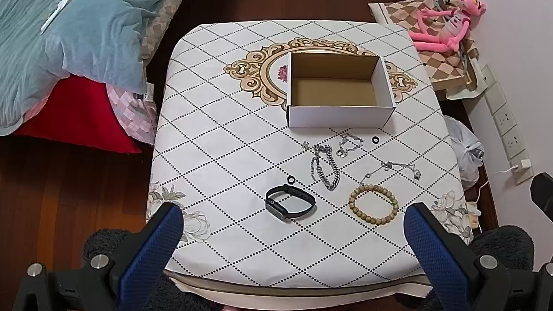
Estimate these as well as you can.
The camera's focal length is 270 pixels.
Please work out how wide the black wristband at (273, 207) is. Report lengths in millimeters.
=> 77 millimeters
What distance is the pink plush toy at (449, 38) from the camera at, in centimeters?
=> 85.2 centimeters
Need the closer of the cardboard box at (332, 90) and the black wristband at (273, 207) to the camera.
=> the black wristband
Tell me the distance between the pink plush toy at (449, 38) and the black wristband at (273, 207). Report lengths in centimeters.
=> 89.6 centimeters
